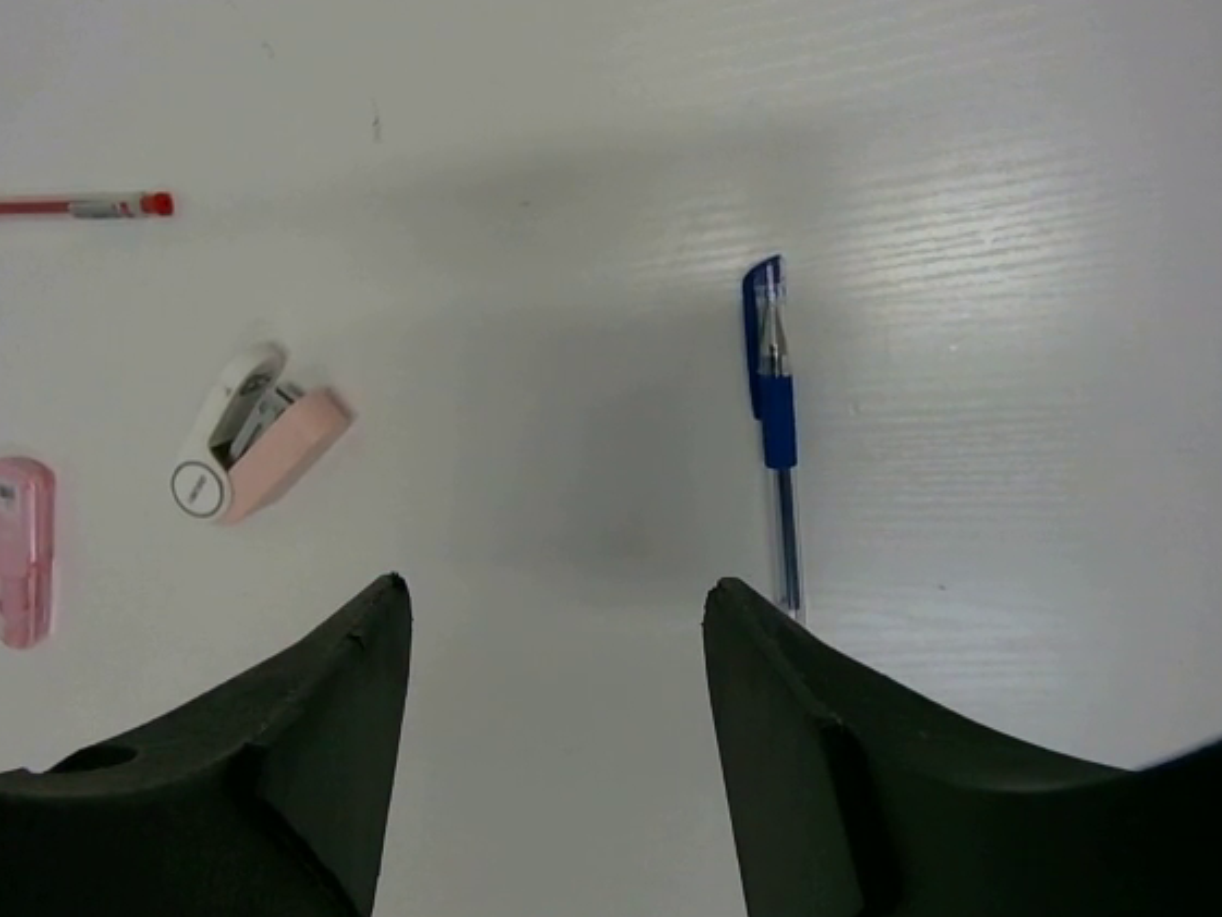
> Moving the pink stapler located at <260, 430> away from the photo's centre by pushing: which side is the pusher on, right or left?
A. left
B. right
B. right
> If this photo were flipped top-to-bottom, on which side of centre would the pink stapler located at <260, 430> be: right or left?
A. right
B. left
B. left
